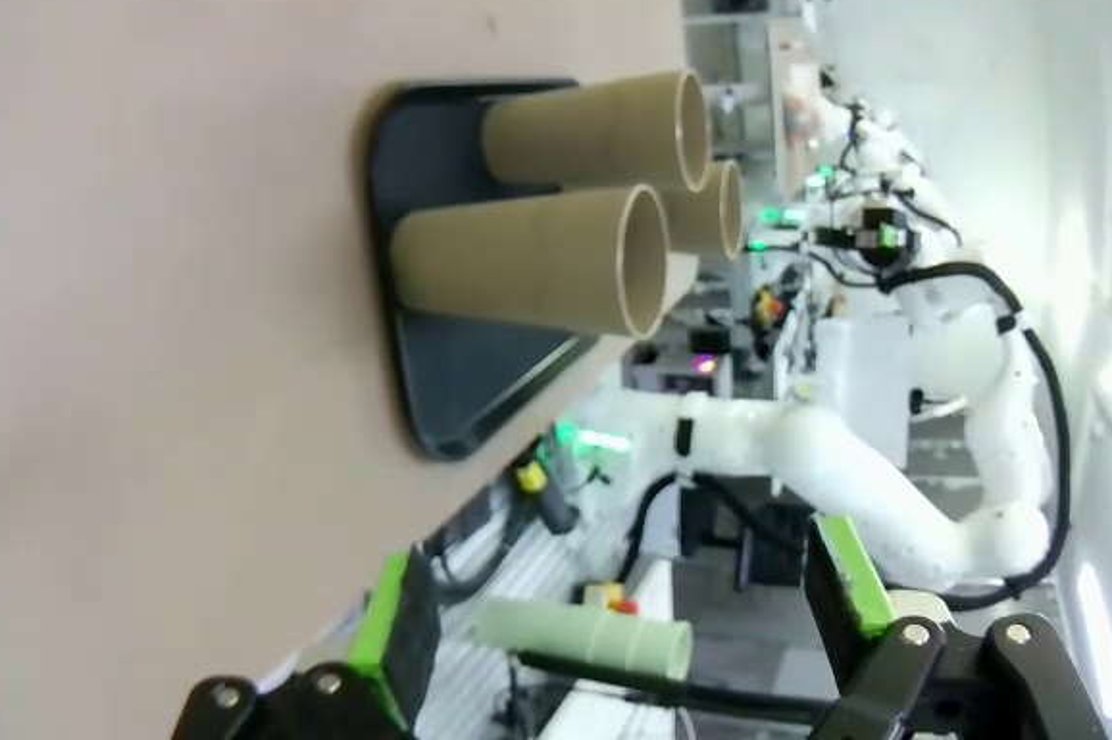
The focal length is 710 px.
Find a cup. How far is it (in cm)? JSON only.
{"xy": [637, 129], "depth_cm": 45.9}
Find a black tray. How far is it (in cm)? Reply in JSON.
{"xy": [468, 373], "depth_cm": 51.7}
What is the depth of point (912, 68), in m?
4.386
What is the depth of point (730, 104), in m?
2.249
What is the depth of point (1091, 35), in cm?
321.4
